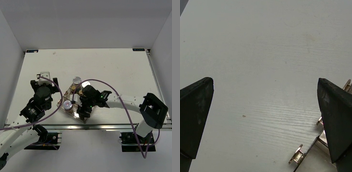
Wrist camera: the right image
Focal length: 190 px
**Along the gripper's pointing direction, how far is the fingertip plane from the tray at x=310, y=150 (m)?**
Approximately 0.010 m.

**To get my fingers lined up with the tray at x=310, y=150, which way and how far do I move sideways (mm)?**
Right: 79 mm.

